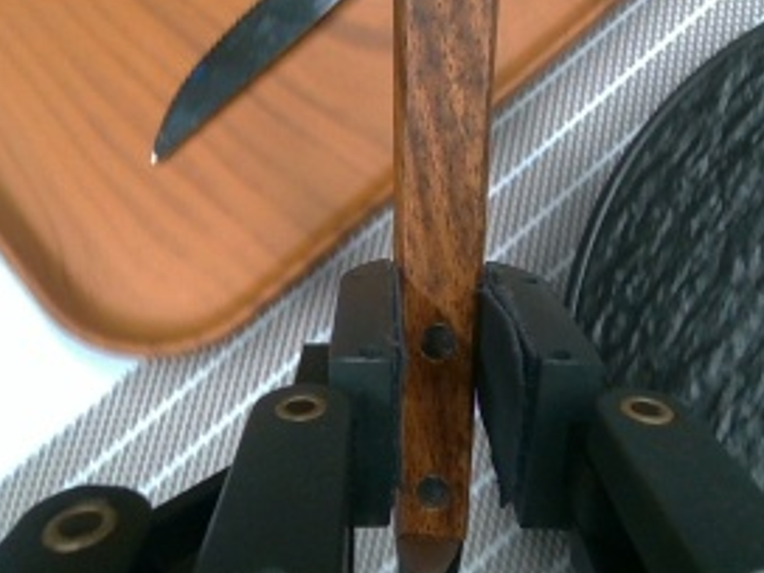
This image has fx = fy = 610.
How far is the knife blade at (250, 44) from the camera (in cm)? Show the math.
Actual span ≈ 1.5 cm
Edge pixels: (234, 26), (270, 66)
Span in the image = √((270 - 234)² + (66 - 26)²) = 54 px
Depth = focal length × actual span / span in the image = 610 × 1.5 / 54 = 16.9 cm
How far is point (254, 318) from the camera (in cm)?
15.1
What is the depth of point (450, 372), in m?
0.10
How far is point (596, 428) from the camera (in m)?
0.07
